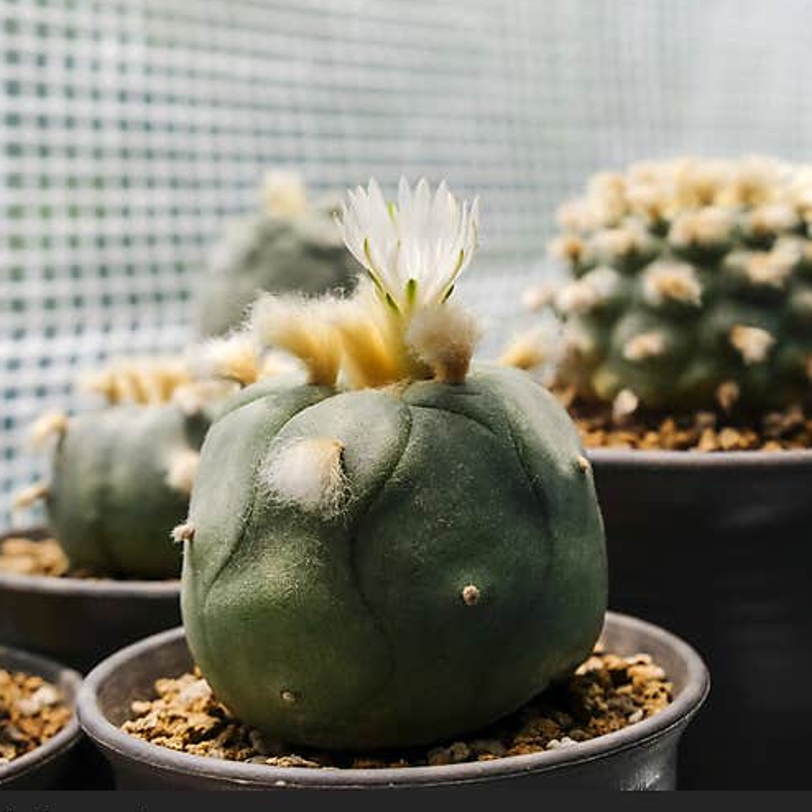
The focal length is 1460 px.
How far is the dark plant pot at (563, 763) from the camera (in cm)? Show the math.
Endpoints: (78, 696), (707, 696)
Physical size ≈ 8.5 cm
Apparent size = 707 - 78 = 629 px
Distance from the camera = focal length × physical size / apparent size = 1460 × 8.5 / 629 = 19.7 cm
